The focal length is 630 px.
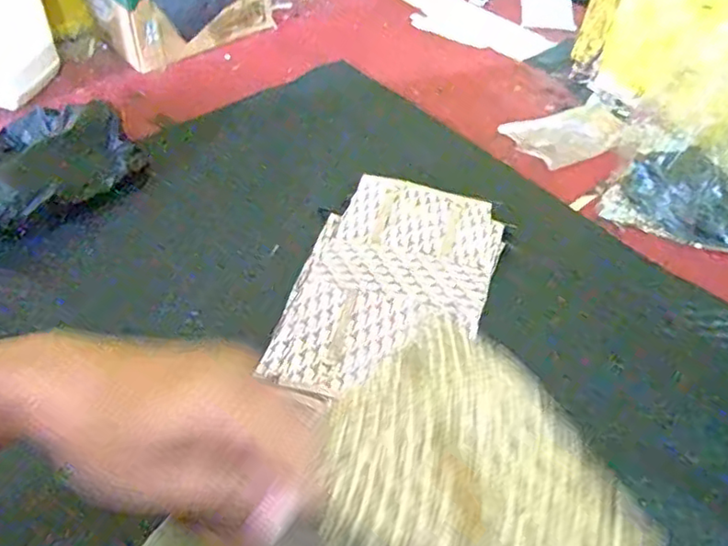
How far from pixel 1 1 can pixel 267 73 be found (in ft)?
1.959

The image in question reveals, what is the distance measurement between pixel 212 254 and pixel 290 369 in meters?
0.349

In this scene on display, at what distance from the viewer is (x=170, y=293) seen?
1006 mm

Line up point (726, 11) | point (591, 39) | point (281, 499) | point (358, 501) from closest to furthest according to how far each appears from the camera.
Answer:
point (281, 499)
point (358, 501)
point (726, 11)
point (591, 39)

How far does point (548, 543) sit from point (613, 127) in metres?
0.879

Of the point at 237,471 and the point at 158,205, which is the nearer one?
the point at 237,471

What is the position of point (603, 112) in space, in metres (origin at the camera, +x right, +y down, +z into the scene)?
(0.496, -0.337, 1.332)

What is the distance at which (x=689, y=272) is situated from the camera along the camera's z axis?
1100 mm

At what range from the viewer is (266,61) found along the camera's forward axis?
152.3 cm

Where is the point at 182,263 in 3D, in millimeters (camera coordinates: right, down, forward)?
(-309, -17, 1041)

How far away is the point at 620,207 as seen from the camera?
44.43 inches

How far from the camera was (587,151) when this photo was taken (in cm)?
125.2

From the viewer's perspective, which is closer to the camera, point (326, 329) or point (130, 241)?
point (326, 329)

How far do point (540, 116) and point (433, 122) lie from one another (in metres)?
0.282

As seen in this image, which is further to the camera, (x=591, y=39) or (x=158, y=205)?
(x=591, y=39)

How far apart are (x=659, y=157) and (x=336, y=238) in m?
0.577

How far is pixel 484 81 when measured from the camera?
1493 millimetres

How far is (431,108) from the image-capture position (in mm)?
1498

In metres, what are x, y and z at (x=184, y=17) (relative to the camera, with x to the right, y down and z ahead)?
(-0.416, -0.590, 1.388)

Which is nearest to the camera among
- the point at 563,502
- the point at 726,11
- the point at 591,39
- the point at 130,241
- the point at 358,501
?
the point at 358,501

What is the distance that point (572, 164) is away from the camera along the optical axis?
1.235 m

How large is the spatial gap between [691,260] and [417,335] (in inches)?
22.53

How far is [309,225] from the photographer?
3.634 feet
